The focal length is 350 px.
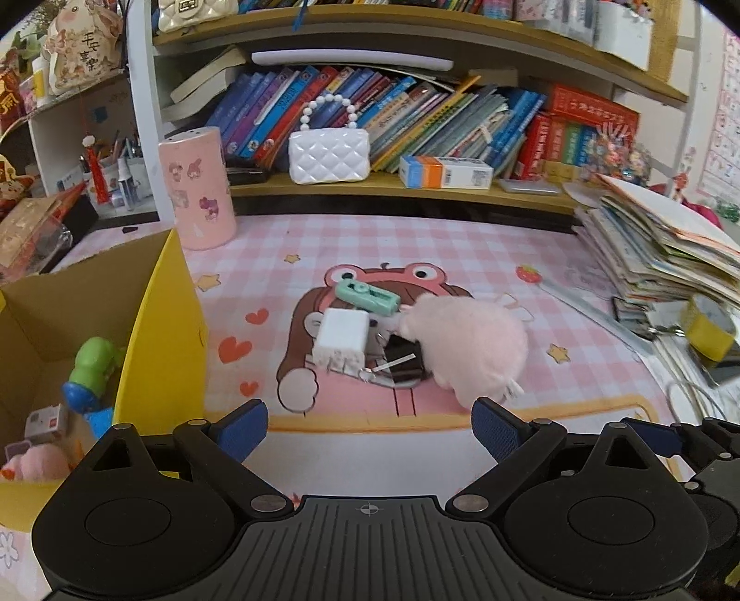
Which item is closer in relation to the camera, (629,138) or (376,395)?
(376,395)

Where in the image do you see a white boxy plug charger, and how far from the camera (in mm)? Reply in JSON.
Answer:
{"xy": [341, 340], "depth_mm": 291}

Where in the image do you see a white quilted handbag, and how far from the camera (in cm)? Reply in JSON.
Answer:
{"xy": [329, 152], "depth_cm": 48.2}

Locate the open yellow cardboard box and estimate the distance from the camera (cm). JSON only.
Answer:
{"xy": [157, 323], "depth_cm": 19.1}

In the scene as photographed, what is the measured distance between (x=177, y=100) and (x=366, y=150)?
34.3 centimetres

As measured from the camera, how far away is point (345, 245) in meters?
0.453

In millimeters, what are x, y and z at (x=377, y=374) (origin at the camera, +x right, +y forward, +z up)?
(5, 298, -48)

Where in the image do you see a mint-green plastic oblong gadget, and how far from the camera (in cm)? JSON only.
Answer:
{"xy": [368, 297], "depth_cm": 35.1}

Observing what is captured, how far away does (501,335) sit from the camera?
0.788 feet

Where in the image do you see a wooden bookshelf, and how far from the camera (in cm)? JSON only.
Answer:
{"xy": [416, 192], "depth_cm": 51.6}

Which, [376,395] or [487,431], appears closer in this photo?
[487,431]

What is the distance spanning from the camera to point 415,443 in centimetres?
24.9

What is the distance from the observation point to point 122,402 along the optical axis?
127mm

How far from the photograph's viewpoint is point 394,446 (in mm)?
247

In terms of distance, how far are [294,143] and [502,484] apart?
0.521m

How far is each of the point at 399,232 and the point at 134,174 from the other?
0.578m

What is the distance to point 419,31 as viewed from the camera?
0.412 meters

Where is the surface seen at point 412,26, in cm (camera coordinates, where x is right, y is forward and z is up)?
(6.4, 39.6, 46.2)

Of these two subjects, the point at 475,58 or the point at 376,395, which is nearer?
the point at 376,395

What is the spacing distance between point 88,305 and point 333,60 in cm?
47.3

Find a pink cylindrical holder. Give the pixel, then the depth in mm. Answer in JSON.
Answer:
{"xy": [197, 187], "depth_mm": 384}

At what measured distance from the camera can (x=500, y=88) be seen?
0.495 m

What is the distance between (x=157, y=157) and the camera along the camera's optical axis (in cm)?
44.6
